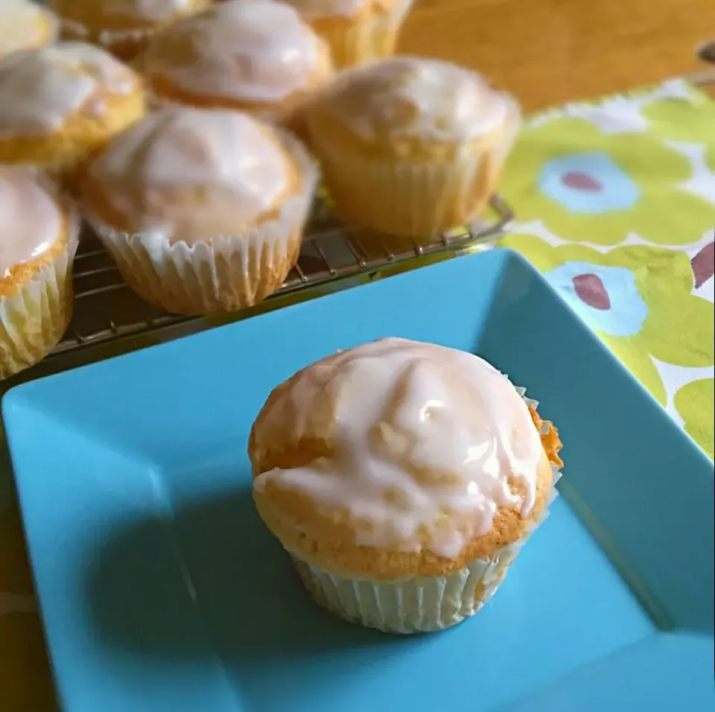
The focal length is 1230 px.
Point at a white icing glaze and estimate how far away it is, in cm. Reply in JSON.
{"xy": [412, 443], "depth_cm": 28.9}
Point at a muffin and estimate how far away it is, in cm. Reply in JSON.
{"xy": [402, 481], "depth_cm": 28.6}
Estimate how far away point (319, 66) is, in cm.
43.6
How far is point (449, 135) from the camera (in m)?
0.393
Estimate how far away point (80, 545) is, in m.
0.315
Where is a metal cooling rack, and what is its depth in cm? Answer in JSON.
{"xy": [313, 270], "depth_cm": 40.9}
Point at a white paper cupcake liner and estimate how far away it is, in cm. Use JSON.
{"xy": [418, 591], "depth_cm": 29.3}
